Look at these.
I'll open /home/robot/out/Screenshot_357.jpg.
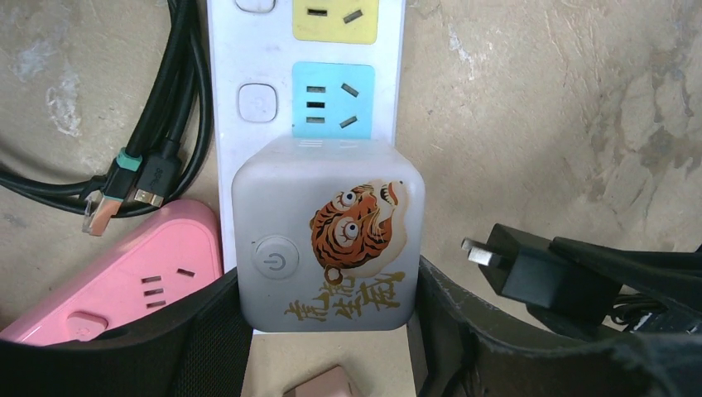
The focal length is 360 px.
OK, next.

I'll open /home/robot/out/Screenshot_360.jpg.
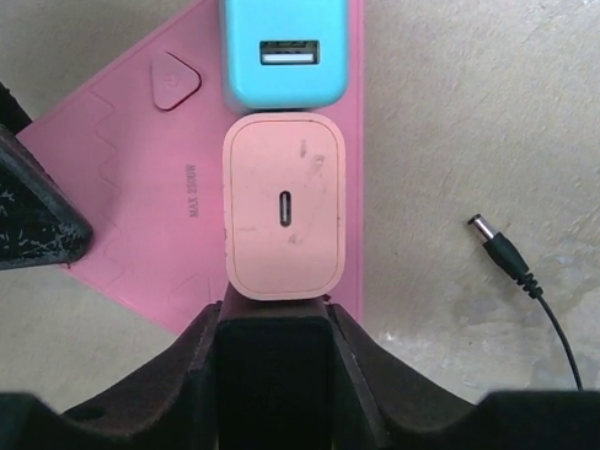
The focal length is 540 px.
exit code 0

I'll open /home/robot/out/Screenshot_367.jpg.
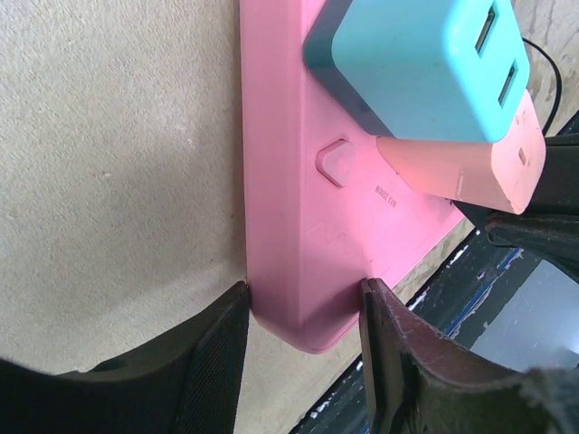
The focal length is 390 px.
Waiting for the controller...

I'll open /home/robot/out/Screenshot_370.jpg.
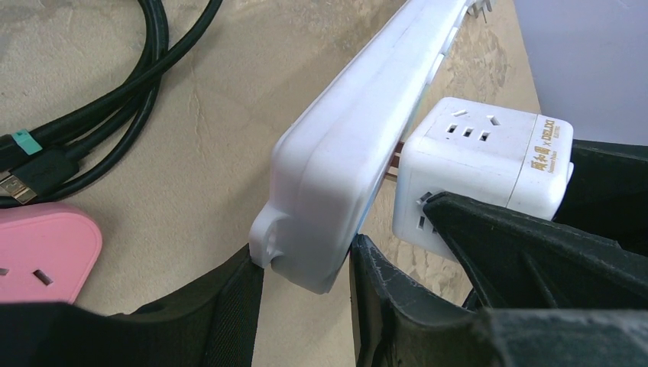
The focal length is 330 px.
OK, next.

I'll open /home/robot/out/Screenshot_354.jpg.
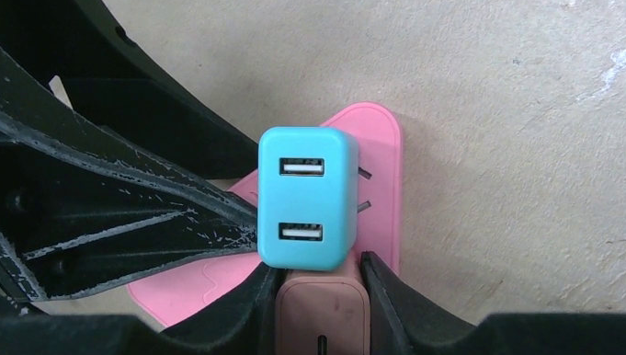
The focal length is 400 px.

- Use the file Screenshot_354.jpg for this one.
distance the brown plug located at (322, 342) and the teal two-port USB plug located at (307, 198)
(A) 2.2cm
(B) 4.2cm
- B
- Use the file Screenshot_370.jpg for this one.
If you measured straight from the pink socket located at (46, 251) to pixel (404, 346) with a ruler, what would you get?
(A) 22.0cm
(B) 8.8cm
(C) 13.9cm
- C
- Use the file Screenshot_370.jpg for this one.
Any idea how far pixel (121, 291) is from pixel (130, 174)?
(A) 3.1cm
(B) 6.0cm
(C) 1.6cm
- B
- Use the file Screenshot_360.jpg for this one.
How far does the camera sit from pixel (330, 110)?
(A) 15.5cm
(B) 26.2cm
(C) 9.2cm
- A
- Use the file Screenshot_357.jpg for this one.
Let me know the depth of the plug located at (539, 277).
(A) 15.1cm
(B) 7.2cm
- A
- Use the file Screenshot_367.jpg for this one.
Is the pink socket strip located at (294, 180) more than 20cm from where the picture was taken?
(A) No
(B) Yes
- A
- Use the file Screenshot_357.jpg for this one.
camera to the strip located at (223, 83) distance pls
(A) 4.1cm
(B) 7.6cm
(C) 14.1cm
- C
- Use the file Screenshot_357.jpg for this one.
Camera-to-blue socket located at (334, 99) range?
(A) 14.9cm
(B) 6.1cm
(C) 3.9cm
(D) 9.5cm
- A
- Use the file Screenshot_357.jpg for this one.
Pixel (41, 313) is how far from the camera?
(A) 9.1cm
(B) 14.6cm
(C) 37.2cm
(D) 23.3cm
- B
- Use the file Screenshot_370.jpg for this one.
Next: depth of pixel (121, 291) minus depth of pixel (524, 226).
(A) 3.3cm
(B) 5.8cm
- B
